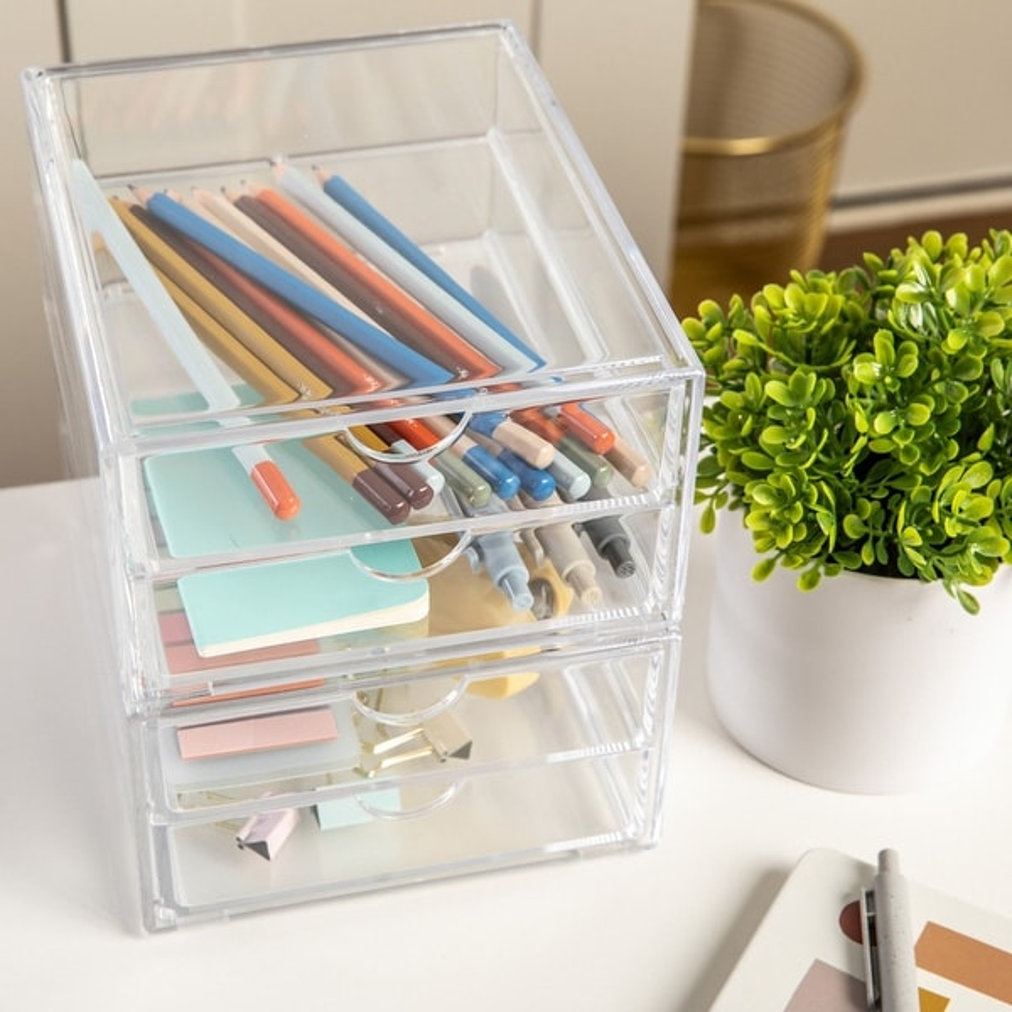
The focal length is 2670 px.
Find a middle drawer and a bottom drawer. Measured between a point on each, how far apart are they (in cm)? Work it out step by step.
Middle drawer: pixel (402, 734), depth ≈ 88.3 cm
Bottom drawer: pixel (436, 807), depth ≈ 91.0 cm
Gap in the image plane ≈ 2.9 cm
Depth gap = 91.0 - 88.3 = 2.7 cm
Total distance = √(gap in the image plane² + depth gap²) = √(2.9² + 2.7²) = 4.0 cm
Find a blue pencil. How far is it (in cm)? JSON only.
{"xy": [297, 294], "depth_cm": 85.9}
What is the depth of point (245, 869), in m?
0.887
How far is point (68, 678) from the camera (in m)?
0.953
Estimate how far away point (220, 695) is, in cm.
83.5
